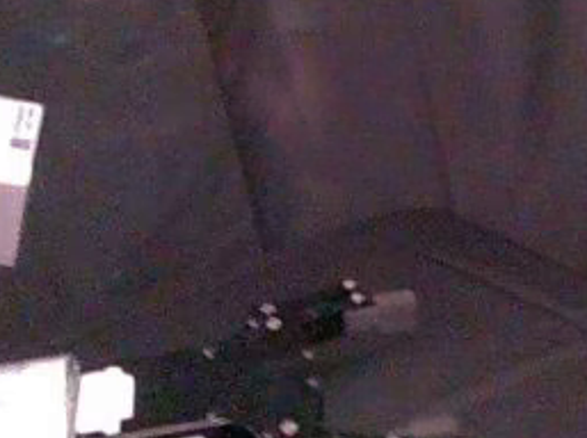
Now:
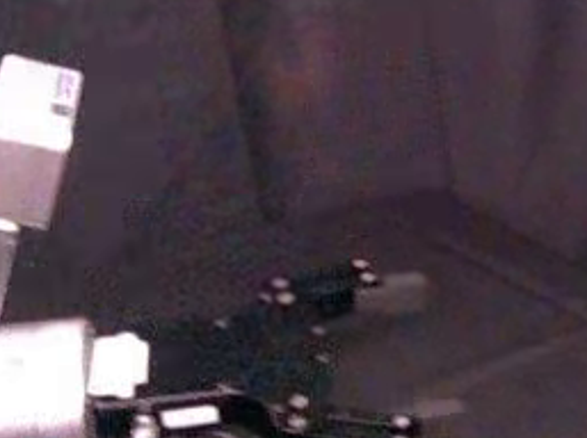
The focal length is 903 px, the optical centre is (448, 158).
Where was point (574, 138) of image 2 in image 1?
[571, 146]
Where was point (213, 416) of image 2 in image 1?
out of view
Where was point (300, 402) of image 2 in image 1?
[290, 429]
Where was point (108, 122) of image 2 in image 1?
[101, 158]
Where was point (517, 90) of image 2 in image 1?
[510, 101]
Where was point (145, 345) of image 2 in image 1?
[130, 379]
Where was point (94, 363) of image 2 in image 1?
[81, 400]
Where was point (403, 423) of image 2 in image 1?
out of view
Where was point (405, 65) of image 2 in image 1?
[396, 83]
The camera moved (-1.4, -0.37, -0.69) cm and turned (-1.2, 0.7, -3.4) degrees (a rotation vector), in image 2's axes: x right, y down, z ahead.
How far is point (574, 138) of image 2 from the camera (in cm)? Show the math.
Match in image 1: (571, 146)
Lens distortion: small
Corrected for the turn = (571, 146) rotated by (1.2, -0.7, 3.4) degrees = (561, 134)
Parallax in x = 561 − 574 = -13 px
Pixels from centre = 561 − 448 = 113 px
Depth = (focal length × move right − pixels from centre × move ahead) / parallax = (903 × (-1.4) − 113 × (-0.69)) / (-13) = (-1264.2 − (-77.97)) / (-13) = -1186.23 / (-13) = 91.2 cm
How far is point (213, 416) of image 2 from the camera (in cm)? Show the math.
Match in image 1: out of view, so can't triangulate
Depth by eye ≈ 37.6 cm
